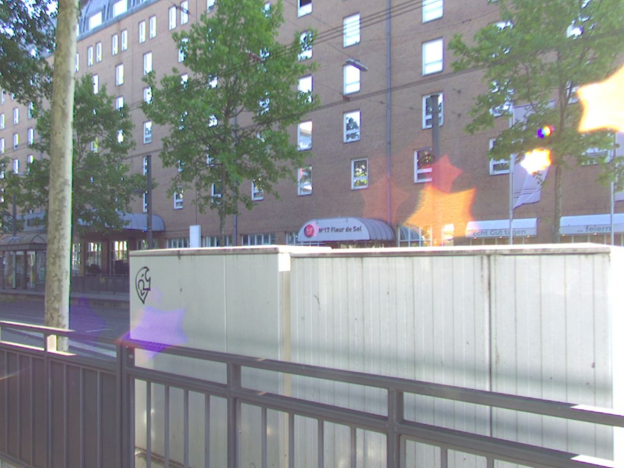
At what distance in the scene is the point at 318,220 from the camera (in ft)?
114

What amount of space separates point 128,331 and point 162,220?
30.4 meters

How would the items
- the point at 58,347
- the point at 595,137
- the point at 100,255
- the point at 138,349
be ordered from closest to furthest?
the point at 58,347 → the point at 138,349 → the point at 595,137 → the point at 100,255

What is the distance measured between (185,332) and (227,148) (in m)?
8.73

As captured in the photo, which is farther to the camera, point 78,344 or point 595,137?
point 595,137

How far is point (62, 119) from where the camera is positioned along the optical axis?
13.2ft

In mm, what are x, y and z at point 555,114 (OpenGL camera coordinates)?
(5441, 2609, -13842)

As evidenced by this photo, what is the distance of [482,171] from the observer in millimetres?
29233

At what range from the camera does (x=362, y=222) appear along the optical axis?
97.8ft

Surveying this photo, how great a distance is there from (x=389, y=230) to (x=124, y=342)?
21.5 metres

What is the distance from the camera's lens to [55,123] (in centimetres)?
399

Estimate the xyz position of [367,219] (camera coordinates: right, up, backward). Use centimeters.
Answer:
(306, 80, -3273)

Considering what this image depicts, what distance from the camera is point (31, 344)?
30.8ft

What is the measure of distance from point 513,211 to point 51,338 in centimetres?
1888

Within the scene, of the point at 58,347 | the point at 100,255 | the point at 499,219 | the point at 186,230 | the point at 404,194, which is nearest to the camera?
the point at 58,347

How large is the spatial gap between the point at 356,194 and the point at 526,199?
11506 mm

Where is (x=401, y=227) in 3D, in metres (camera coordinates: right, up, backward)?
(4.75, 0.32, -31.75)

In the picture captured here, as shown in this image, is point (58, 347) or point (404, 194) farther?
point (404, 194)

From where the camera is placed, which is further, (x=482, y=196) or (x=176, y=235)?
(x=176, y=235)

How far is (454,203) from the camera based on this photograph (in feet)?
97.8

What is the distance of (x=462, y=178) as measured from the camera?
29780mm

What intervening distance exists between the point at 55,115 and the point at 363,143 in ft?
97.5

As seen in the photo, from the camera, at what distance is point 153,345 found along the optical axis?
1108 cm
